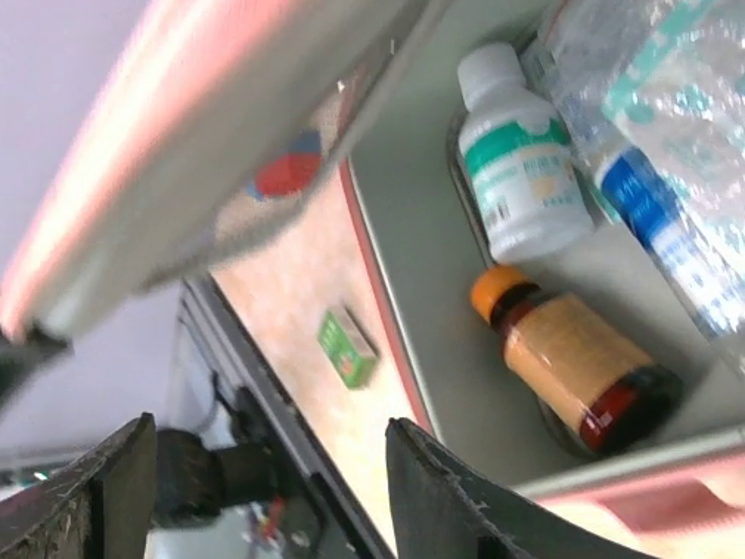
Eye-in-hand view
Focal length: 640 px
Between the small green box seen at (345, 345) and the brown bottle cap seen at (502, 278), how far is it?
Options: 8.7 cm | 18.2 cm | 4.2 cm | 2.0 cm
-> 18.2 cm
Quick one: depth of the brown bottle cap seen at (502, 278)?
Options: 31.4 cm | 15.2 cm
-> 31.4 cm
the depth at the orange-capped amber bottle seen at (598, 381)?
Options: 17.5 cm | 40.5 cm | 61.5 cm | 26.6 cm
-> 26.6 cm
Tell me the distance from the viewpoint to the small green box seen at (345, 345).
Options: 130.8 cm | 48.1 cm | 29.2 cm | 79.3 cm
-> 48.1 cm
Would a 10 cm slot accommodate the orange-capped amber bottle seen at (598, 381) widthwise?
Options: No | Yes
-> Yes
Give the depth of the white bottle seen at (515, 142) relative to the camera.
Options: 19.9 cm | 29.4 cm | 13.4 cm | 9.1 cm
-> 29.4 cm
